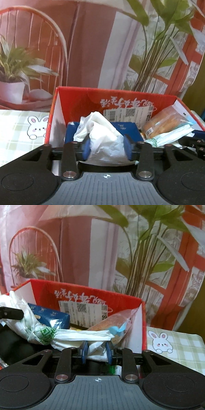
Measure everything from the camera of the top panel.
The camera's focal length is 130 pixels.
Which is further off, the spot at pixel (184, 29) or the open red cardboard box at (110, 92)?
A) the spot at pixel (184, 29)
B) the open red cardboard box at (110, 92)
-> A) the spot at pixel (184, 29)
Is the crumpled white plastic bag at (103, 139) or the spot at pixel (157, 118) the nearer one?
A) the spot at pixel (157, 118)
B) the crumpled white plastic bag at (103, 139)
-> B) the crumpled white plastic bag at (103, 139)
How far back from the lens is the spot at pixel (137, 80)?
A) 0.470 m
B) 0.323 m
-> A) 0.470 m
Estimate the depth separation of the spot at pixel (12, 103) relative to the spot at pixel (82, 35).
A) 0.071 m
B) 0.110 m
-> A) 0.071 m
